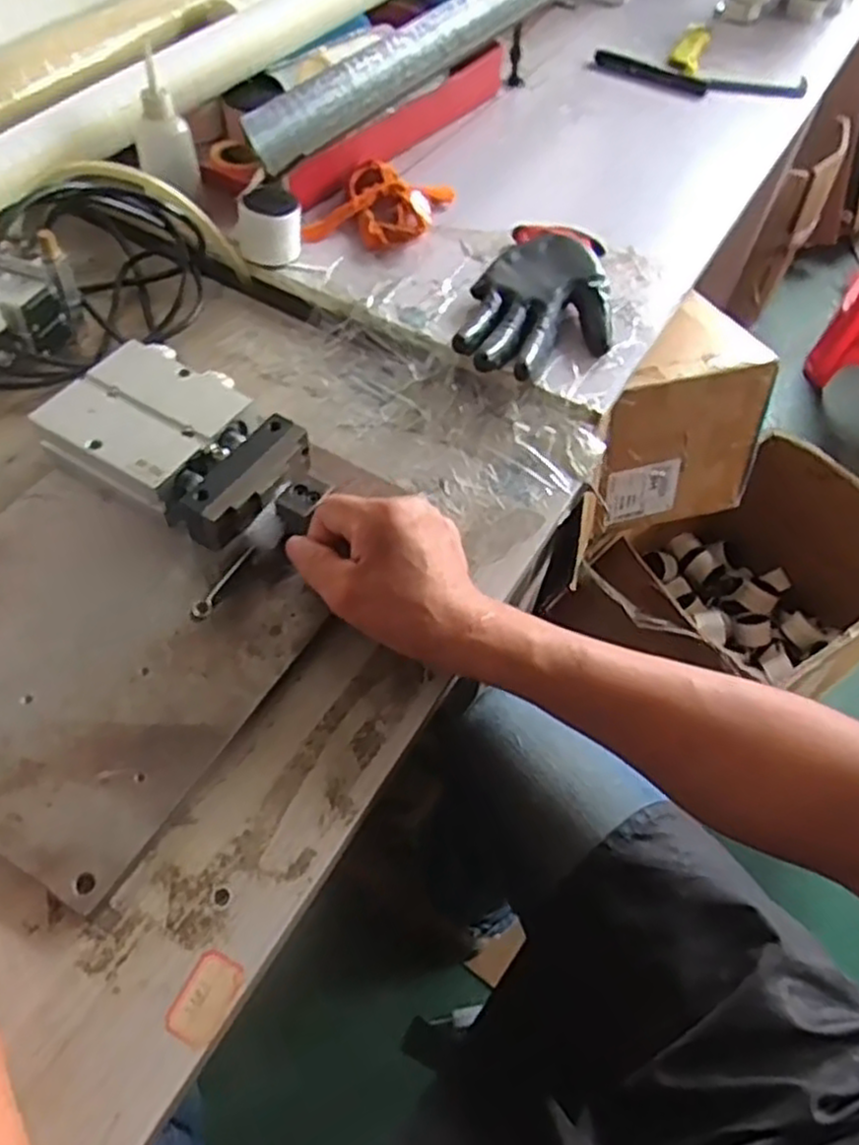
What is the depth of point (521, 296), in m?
0.607
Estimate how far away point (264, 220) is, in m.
0.615
